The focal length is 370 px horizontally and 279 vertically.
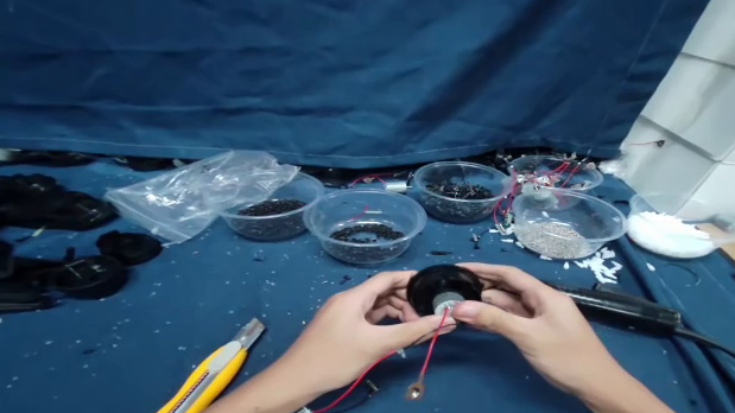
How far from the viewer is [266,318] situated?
36.7 cm

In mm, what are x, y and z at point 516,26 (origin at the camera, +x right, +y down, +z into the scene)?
(184, -288, 468)

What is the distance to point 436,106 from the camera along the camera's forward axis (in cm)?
53.6

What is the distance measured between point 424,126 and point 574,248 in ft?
1.018

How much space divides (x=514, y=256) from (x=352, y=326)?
0.939 ft

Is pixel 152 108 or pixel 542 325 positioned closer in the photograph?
pixel 542 325

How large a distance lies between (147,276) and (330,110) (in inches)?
14.31

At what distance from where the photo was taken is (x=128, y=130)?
64.1cm

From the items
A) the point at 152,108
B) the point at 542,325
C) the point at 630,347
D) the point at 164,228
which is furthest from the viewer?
the point at 152,108

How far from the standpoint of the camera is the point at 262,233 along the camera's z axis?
486 millimetres

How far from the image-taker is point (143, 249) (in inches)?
18.17

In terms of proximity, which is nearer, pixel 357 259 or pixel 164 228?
pixel 357 259

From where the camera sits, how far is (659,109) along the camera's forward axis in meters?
0.554

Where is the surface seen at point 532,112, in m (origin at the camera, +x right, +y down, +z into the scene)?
(0.251, -0.189, 0.563)

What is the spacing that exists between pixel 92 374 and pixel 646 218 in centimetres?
65.9

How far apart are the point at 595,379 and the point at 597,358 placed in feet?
0.056

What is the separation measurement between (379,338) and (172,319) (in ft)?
0.797

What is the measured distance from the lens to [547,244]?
0.454 metres

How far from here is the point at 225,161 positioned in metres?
0.564

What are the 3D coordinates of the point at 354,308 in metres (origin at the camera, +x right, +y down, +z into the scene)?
(-0.008, 0.093, 0.250)

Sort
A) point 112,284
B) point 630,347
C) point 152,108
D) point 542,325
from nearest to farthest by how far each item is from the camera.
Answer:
point 542,325 < point 630,347 < point 112,284 < point 152,108

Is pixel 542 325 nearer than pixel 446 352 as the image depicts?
Yes

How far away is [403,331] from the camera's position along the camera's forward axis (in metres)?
0.233
